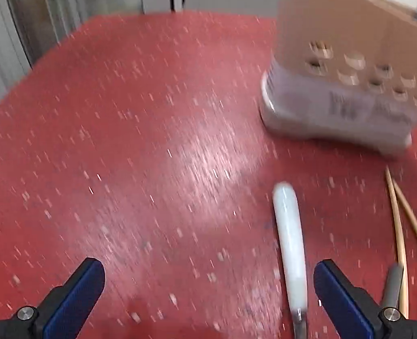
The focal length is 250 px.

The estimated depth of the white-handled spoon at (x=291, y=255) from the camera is 131 millimeters.
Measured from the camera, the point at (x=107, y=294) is 125 millimeters away.
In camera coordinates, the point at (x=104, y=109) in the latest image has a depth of 224 millimeters.
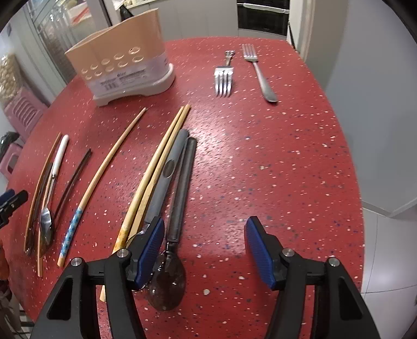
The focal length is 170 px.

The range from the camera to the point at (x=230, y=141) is 175 millimeters.
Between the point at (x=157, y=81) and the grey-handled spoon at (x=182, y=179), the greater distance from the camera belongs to the point at (x=157, y=81).
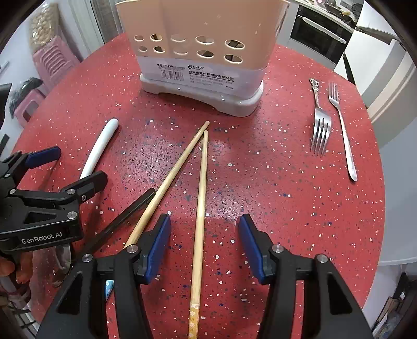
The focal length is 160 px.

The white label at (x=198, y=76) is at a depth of 142 millimeters.
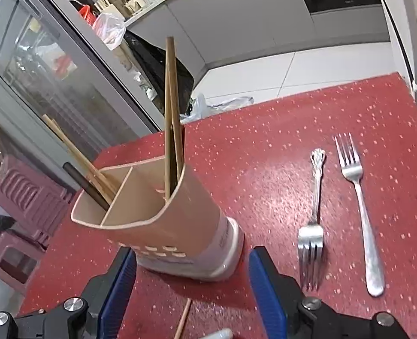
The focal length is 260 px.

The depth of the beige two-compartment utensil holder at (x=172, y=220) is 212 millimeters.
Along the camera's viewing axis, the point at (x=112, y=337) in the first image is 109 millimeters out.
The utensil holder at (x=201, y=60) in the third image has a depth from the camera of 122 millimeters.
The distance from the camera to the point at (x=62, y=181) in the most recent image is 1494 millimeters.
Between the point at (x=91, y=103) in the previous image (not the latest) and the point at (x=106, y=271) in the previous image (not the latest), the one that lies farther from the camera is the point at (x=91, y=103) in the previous image (not the latest).
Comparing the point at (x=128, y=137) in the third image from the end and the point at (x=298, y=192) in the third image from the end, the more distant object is the point at (x=128, y=137) in the third image from the end.
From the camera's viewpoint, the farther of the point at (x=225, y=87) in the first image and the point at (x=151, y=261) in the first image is the point at (x=225, y=87) in the first image.
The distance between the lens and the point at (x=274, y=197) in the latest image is 323 millimeters.
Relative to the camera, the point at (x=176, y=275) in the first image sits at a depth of 133 millimeters.
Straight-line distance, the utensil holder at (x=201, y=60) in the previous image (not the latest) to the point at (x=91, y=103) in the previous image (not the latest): 185 millimeters.
